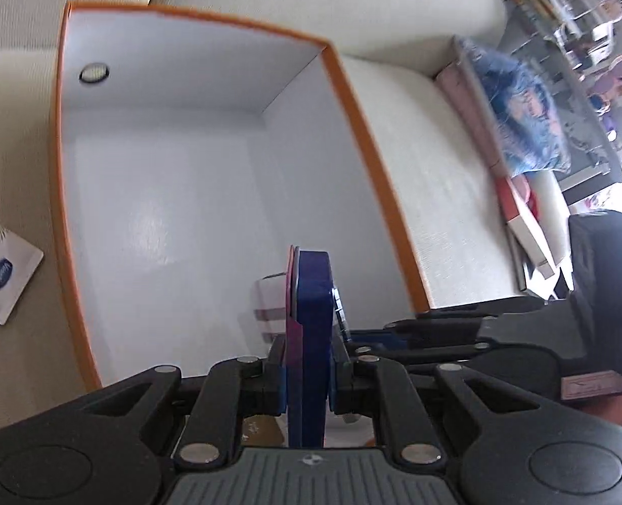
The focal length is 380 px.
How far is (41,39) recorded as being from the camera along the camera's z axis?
255mm

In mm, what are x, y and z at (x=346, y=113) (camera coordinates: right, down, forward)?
(26, -106, 271)

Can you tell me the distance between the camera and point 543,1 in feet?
2.534

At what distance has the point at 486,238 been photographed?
58.4cm

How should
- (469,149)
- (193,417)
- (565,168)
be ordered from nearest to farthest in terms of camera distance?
(193,417)
(469,149)
(565,168)

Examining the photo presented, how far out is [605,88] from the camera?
4.879ft

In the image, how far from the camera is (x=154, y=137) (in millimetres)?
272

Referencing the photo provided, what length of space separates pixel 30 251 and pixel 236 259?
15.6cm

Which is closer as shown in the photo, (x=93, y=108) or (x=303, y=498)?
(x=303, y=498)

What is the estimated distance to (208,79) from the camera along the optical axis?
271 millimetres

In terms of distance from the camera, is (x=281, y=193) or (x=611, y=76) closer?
(x=281, y=193)

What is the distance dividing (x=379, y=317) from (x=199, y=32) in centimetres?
24.1

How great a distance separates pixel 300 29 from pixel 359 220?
1.245 feet

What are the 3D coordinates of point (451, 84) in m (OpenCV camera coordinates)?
(0.329, -0.399, 0.779)

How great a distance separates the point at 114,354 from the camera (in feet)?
0.677

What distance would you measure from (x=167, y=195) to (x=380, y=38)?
21.41 inches

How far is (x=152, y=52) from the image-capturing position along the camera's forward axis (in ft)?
0.705

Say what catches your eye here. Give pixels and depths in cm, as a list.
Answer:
- blue patterned pillow (523, 118): 66.5 cm
- flat blue tin (310, 300): 10.3 cm
- orange box (360, 128): 26.4 cm
